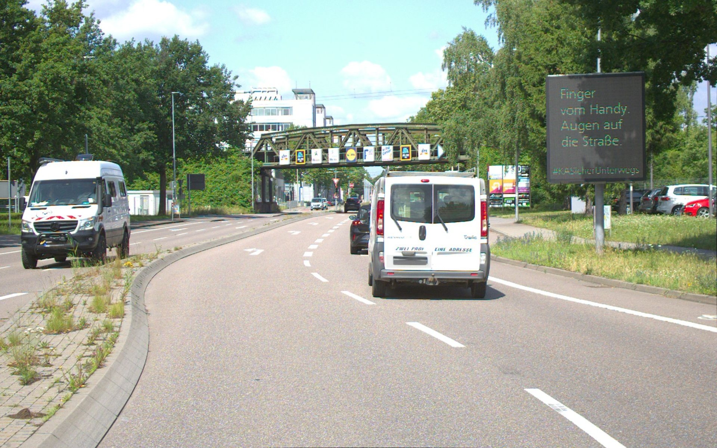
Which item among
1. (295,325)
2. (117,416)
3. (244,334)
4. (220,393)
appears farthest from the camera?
(295,325)

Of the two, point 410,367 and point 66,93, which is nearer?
point 410,367

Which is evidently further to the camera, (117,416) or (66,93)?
(66,93)

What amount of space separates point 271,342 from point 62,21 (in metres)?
69.5

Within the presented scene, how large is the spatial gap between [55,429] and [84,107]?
6908 centimetres

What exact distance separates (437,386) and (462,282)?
894 cm

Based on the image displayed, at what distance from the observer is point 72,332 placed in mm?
13088

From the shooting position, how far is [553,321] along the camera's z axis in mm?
16821

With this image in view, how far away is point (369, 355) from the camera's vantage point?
12832mm

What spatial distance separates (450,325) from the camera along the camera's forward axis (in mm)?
16147

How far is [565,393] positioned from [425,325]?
574 centimetres

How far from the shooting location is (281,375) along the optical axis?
11.4 m

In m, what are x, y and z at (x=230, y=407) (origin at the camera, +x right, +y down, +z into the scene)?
(-0.94, 1.39, 9.53)

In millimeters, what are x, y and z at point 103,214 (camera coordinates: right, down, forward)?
(-6377, -114, 32336)

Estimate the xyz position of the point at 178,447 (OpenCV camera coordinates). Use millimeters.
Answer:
(-1109, 1409, 7972)

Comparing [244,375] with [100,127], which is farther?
[100,127]

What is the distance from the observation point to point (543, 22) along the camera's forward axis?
65.6 m

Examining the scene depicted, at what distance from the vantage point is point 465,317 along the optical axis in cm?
1743

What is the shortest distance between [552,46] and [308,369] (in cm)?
5502

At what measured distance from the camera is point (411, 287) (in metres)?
20.2

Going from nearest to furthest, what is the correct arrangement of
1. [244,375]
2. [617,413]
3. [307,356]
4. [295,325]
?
1. [617,413]
2. [244,375]
3. [307,356]
4. [295,325]

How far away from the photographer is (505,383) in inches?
428

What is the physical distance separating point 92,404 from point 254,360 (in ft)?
12.8
